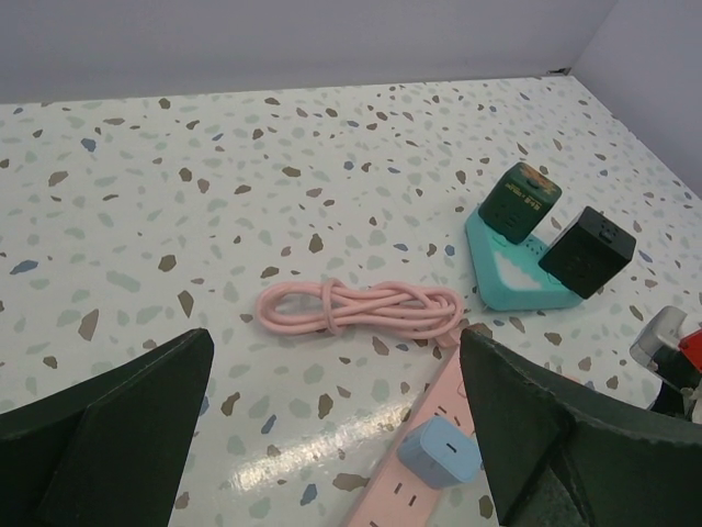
Question: Measured from the camera, what are the coordinates of the plug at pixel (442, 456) along x right, y up, z backward? Please use inches.
Answer: 2.1, -4.8, -10.7

